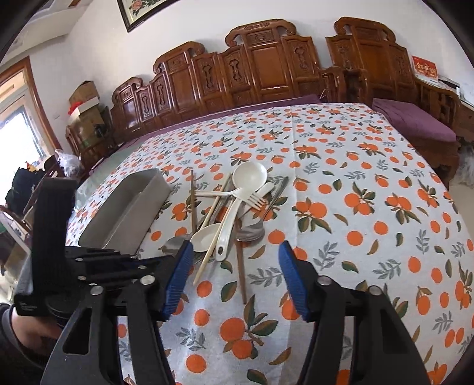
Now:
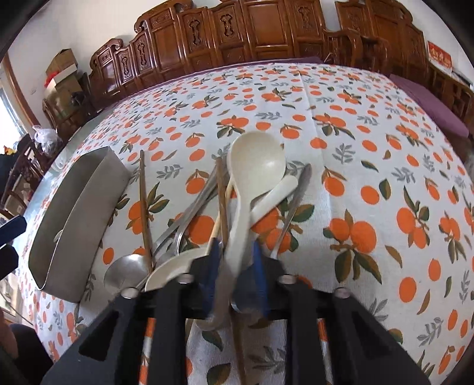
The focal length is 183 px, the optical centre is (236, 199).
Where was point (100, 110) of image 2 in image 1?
[121, 144]
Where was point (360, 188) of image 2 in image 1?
[318, 186]
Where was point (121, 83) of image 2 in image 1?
[142, 120]
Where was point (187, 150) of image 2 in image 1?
[211, 174]
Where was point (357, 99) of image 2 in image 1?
[331, 130]
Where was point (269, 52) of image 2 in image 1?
[273, 94]
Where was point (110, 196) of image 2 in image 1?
[158, 200]
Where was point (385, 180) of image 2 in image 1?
[338, 179]
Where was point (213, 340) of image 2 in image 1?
[227, 268]
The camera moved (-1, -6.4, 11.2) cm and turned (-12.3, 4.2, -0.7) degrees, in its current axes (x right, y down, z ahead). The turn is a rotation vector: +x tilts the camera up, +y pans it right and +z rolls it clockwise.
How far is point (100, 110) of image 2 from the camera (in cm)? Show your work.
In image 1: (121, 144)
Lens distortion: too large to triangulate
Estimated depth ~ 126.7 cm
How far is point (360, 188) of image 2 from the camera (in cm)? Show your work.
In image 1: (318, 186)
Lens distortion: too large to triangulate
Estimated depth ~ 14.3 cm
